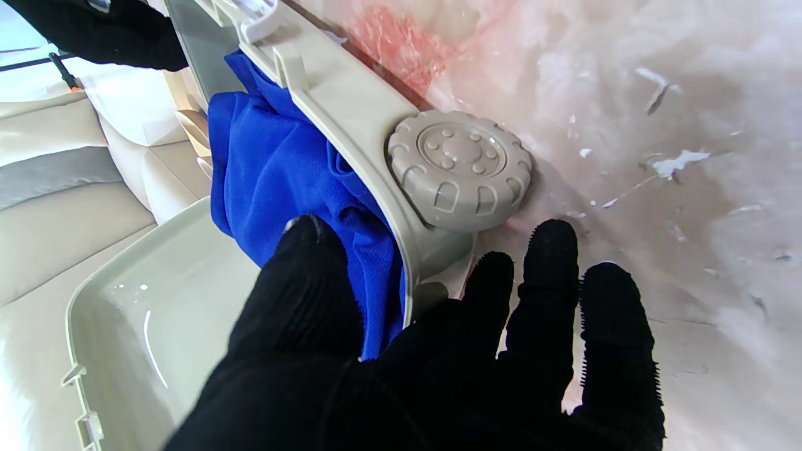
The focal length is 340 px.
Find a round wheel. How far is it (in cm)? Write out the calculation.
Position in the image: (460, 161)
Opposite edges: (388, 159), (529, 183)
Apparent size = sqrt((529 - 388)**2 + (183 - 159)**2) = 143 px
Physical size ~ 5.2 cm
Depth = focal length * physical size / apparent size = 340 * 5.2 / 143 = 12.4 cm
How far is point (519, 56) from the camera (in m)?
0.13
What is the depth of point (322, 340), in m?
0.06
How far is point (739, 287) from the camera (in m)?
0.11
